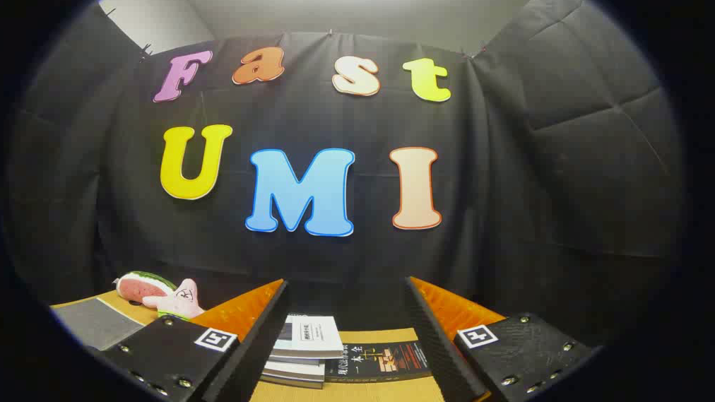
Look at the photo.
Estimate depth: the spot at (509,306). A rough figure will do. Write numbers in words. Fifty-eight centimetres.
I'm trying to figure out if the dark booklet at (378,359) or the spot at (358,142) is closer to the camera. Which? The dark booklet at (378,359).
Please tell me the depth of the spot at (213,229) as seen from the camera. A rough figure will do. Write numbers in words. Sixty-six centimetres.
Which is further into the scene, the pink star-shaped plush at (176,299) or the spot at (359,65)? The spot at (359,65).
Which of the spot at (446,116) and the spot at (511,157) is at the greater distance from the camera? The spot at (446,116).
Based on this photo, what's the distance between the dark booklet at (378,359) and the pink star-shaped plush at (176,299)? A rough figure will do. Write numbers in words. Fifty-seven centimetres.
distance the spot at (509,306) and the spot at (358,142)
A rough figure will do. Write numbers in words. Eighty-four centimetres.
